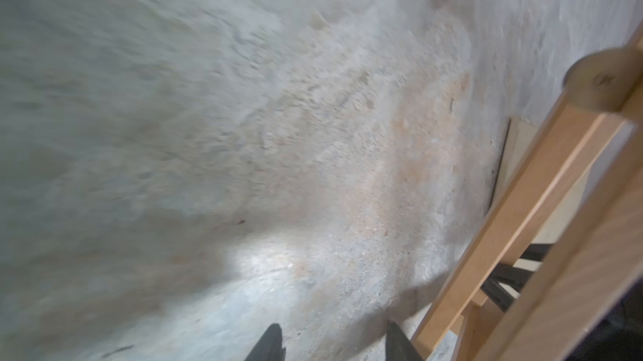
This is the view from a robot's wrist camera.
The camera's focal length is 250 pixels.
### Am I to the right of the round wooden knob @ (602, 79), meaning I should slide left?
no

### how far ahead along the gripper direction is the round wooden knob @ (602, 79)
2.2 centimeters

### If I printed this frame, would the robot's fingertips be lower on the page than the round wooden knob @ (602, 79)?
yes

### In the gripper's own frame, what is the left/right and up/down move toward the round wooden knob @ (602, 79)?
right: 8.4 centimeters and up: 8.2 centimeters

